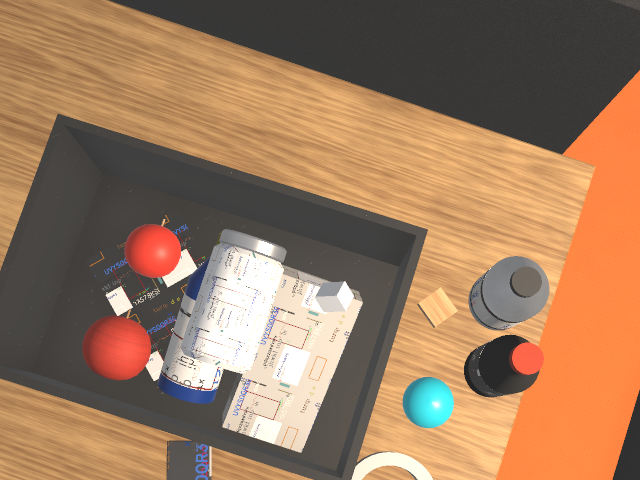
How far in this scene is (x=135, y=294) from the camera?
4.265ft

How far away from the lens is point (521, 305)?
1.19 metres

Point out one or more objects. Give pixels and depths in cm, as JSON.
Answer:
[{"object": "block", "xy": [437, 307], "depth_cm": 131.6}]

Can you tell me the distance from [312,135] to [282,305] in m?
0.24

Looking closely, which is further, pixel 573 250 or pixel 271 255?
pixel 573 250

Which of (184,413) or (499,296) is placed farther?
(184,413)

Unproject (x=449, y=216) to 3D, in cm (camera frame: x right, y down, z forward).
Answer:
(15.1, -2.7, 135.0)

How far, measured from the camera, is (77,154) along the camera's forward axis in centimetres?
122.1

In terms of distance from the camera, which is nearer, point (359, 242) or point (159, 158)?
point (159, 158)

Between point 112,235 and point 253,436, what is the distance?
0.941 feet

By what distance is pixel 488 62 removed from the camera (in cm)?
149.6

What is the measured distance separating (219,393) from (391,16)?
51.9 cm

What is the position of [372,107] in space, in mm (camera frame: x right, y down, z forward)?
(62, -156, 1370)

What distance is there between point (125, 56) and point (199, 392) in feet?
1.38

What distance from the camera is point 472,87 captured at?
5.283 ft

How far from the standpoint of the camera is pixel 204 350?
3.715ft

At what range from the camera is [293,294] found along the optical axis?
1.22 metres

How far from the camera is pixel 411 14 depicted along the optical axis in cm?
142.8
